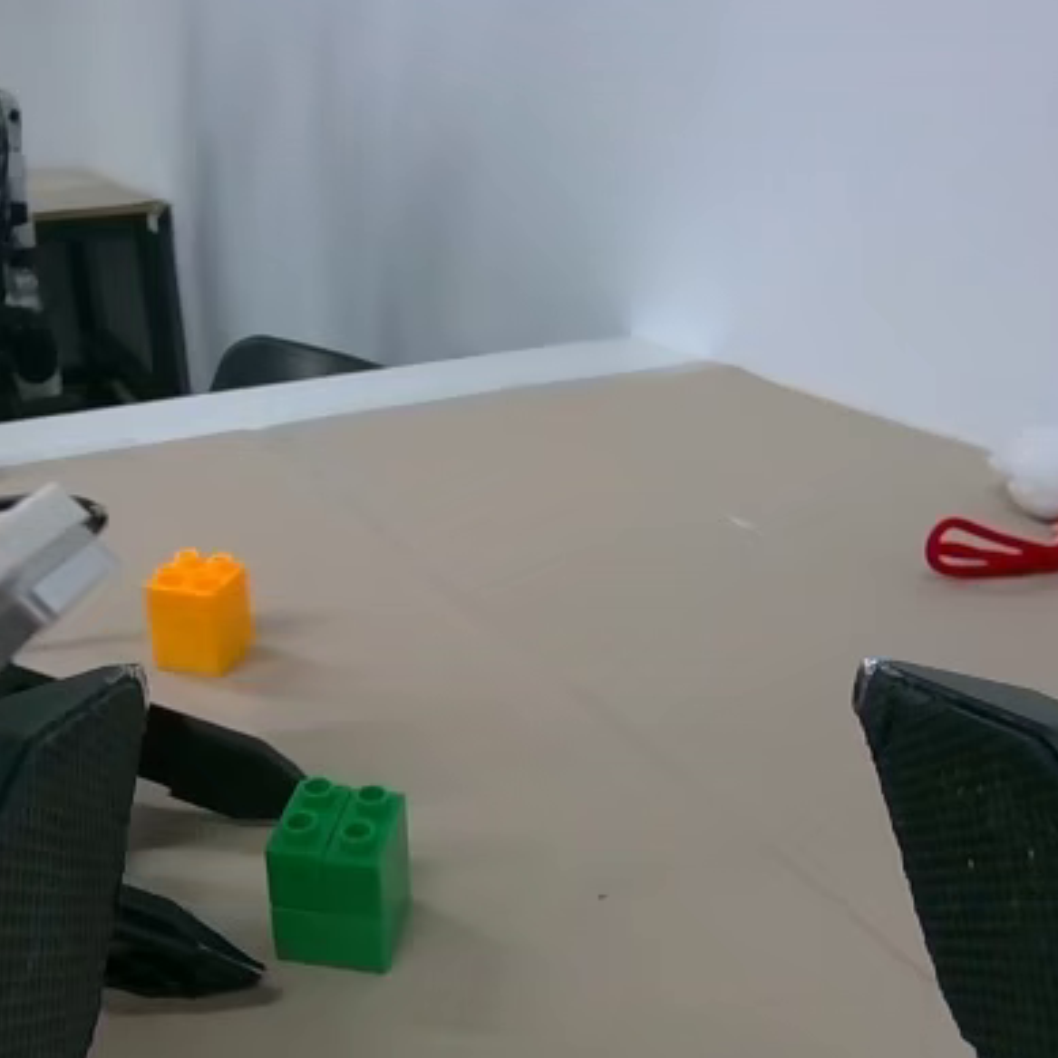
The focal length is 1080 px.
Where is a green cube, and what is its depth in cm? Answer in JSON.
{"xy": [338, 877], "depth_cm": 27.1}
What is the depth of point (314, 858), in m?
0.270
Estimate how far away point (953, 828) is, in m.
0.084
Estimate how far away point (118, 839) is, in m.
0.091
